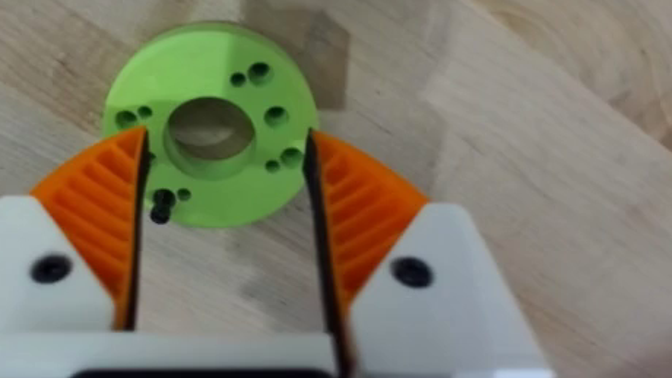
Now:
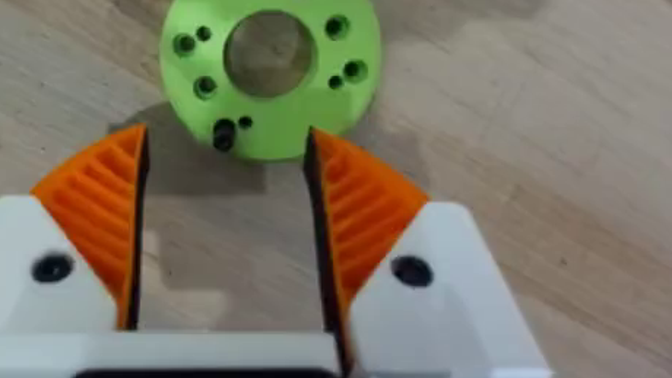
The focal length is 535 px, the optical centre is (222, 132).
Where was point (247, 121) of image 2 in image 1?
[186, 193]
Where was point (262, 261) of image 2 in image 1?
[198, 295]
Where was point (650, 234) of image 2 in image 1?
[554, 299]
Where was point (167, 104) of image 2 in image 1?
hidden
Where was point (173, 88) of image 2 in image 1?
hidden
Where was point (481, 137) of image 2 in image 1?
hidden
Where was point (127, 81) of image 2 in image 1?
[74, 134]
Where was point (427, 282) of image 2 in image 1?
on the gripper
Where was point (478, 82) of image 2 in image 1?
[414, 162]
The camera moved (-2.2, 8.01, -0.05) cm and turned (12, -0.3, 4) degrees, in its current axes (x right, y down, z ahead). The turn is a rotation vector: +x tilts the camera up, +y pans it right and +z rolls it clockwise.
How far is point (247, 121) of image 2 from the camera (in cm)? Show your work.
Match in image 1: (186, 193)
Lens distortion: small
Corrected for the turn = (186, 193) rotated by (-12, 0.3, -4) degrees = (196, 313)
Parallax in y = 313 − 121 = 192 px
Pixels from centre = 313 − 132 = 181 px
Depth = (focal length × move down − pixels from centre × move ahead) / parallax = (535 × 8.01 − 181 × (-0.05)) / 192 = (4285.35 − (-9.05)) / 192 = 4294.4 / 192 = 22.4 cm
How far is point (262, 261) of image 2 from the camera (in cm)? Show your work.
Match in image 1: (198, 295)
Lens distortion: small
Corrected for the turn = (198, 295) rotated by (-12, 0.3, -4) degrees = (215, 429)
Parallax in y = 429 − 261 = 168 px
Pixels from centre = 429 − 132 = 297 px
Depth = (focal length × move down − pixels from centre × move ahead) / parallax = (535 × 8.01 − 297 × (-0.05)) / 168 = (4285.35 − (-14.85)) / 168 = 4300.2 / 168 = 25.6 cm
